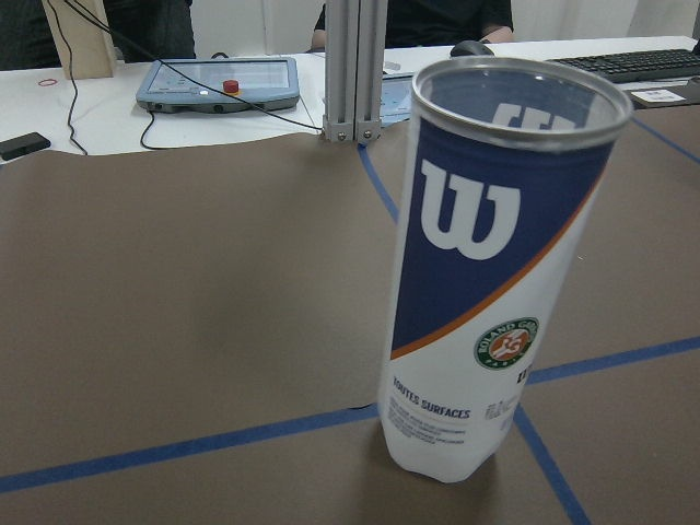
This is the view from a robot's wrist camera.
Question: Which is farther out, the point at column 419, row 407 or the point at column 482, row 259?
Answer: point at column 419, row 407

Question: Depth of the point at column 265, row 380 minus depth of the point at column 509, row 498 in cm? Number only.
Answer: 5.9

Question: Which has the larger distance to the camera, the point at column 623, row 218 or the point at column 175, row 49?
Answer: point at column 175, row 49

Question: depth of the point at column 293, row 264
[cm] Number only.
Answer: 43.7

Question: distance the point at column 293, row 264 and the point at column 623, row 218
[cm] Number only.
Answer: 33.4

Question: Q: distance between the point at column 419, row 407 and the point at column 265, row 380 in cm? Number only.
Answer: 13.1

